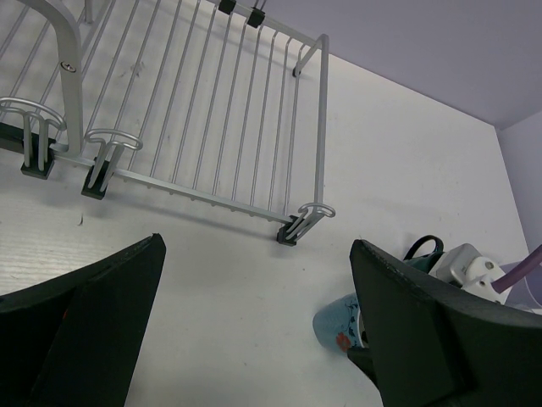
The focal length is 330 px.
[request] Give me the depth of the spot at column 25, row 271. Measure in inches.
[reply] 12.4
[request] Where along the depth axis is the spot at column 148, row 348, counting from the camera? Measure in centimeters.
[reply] 34.3
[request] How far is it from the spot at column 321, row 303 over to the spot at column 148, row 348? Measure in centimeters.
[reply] 22.6
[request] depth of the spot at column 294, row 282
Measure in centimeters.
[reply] 44.4
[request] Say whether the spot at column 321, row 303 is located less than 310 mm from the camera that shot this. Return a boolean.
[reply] false
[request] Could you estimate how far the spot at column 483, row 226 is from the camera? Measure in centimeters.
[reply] 68.7
